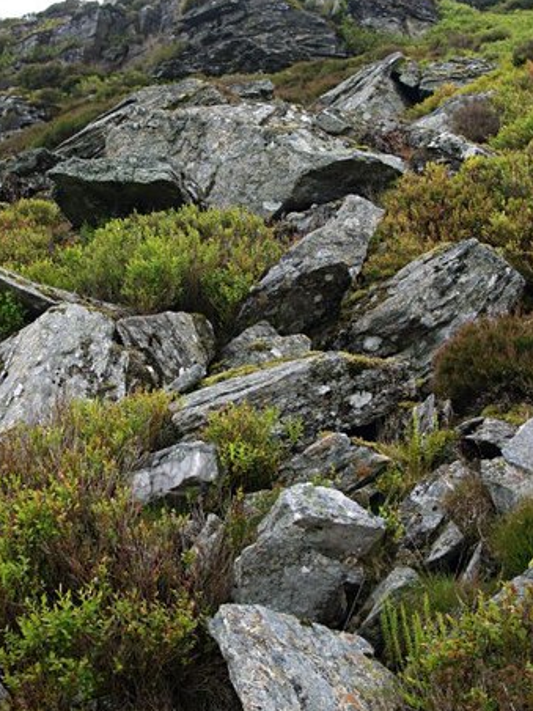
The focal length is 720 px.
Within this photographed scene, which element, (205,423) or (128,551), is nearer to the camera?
(128,551)

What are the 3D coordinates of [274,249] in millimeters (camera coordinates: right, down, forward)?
(110, -1506, 10217)

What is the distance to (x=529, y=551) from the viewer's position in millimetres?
3913

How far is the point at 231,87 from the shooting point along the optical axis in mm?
21632

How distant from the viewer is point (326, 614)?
401 centimetres

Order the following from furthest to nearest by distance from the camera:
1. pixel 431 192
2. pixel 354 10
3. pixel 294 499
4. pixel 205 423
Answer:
pixel 354 10
pixel 431 192
pixel 205 423
pixel 294 499

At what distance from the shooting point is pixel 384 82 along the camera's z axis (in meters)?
22.3

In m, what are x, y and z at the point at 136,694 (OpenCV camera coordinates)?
(-0.61, 1.59, 3.45)

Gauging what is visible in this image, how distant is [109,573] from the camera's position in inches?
153

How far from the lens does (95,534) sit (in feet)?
14.0

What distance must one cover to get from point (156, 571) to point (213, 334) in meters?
4.96

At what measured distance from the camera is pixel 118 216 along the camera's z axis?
12.9 meters

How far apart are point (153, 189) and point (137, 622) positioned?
9.98 meters

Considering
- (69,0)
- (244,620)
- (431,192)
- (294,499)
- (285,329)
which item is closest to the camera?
(244,620)

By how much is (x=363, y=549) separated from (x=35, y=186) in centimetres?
1520

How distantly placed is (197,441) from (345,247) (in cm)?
484

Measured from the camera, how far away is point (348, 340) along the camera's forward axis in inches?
318

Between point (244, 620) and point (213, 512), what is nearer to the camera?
point (244, 620)

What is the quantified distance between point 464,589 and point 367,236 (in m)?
6.87

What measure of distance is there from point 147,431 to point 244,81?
69.1ft

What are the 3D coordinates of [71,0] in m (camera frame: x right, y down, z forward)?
(-15.53, -28.25, 56.33)

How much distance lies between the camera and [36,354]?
24.3 ft

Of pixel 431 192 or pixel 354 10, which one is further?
pixel 354 10
